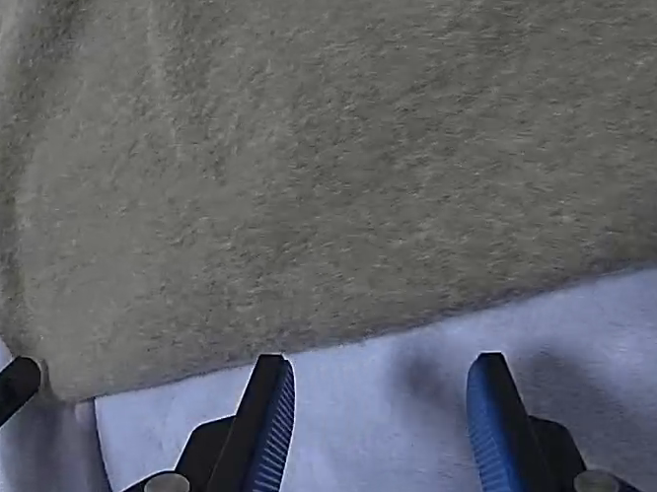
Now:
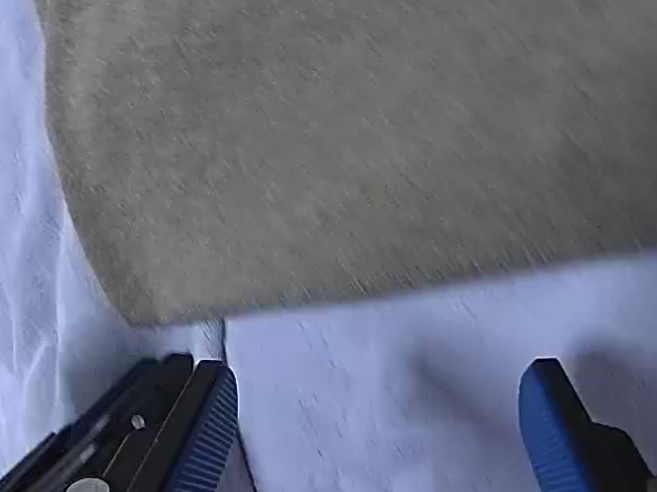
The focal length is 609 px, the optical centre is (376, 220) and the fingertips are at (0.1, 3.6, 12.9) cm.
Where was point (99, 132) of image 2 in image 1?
[0, 265]
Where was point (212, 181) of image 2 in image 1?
[67, 298]
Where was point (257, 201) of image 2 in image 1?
[87, 314]
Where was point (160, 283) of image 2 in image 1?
[50, 374]
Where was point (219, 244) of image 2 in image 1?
[74, 344]
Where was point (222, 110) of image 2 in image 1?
[64, 249]
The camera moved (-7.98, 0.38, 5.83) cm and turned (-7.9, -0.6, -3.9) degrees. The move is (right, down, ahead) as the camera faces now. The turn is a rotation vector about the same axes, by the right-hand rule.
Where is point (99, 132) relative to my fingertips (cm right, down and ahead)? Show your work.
In image 1: (0, 265)
Lens distortion: too large to triangulate
Estimated depth ≈ 19.9 cm
Right of the camera ≈ -9.8 cm
Down from the camera ≈ -3.1 cm
From the fingertips = (right, down, depth) - fingertips = (-9.8, -3.1, 19.9) - (0.1, 3.6, 12.9) = (-9.9, -6.7, 7.0) cm
Is that point where the fingertips would close? no
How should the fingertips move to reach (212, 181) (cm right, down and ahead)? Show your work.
In image 1: (67, 298)
Lens distortion: too large to triangulate
Estimated depth ≈ 17.2 cm
Right of the camera = (x - centre x) * depth / focal length = (212 - 376) * 17.2 / 609 = -4.6 cm
Down from the camera = (y - centre y) * depth / focal length = (181 - 220) * 17.2 / 609 = -1.1 cm
From the fingertips = (right, down, depth) - fingertips = (-4.6, -1.1, 17.2) - (0.1, 3.6, 12.9) = (-4.7, -4.7, 4.3) cm
Is that point where the fingertips would close? no
